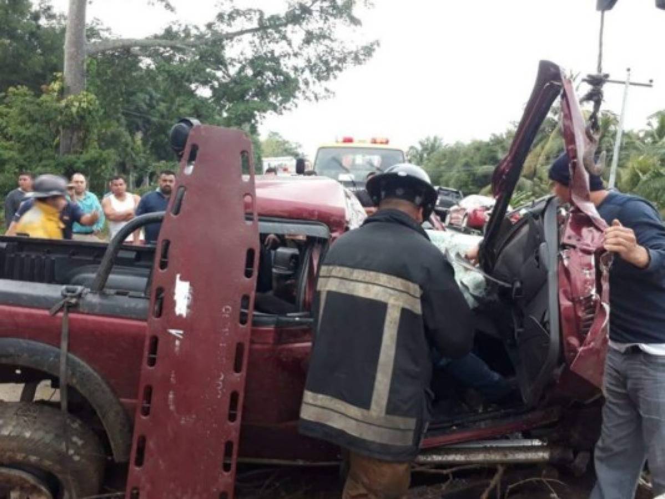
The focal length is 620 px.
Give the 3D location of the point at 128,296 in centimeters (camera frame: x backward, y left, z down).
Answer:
(-276, 91, 21)

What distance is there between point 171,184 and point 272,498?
3.81 m

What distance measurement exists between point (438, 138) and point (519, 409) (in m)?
65.4

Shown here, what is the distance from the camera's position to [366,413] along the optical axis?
228 centimetres

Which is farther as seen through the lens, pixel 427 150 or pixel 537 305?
pixel 427 150

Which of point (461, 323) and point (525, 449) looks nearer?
point (461, 323)

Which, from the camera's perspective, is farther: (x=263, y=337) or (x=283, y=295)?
(x=283, y=295)

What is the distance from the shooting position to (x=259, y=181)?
3.39 meters

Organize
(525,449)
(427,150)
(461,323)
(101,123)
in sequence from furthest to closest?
(427,150) → (101,123) → (525,449) → (461,323)

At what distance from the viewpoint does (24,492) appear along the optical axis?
8.77 ft

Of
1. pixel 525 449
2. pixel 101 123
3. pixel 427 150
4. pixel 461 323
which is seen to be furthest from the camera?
pixel 427 150

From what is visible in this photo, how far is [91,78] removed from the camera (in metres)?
16.0

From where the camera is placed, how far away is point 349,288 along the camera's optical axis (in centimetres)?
233

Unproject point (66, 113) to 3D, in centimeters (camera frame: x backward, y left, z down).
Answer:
(-1266, 546, -278)

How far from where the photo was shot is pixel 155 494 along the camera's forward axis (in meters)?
2.49

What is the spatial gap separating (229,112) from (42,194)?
43.0 feet

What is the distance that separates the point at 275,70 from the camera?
17.0 metres

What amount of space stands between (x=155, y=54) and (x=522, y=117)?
50.0 feet

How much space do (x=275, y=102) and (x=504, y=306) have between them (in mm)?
15351

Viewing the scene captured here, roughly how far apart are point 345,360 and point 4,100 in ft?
60.4

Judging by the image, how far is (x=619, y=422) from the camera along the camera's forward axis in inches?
108

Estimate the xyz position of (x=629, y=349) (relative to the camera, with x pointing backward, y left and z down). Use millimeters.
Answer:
(-2668, -1282, 430)

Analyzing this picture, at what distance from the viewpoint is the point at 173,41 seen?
16031 mm
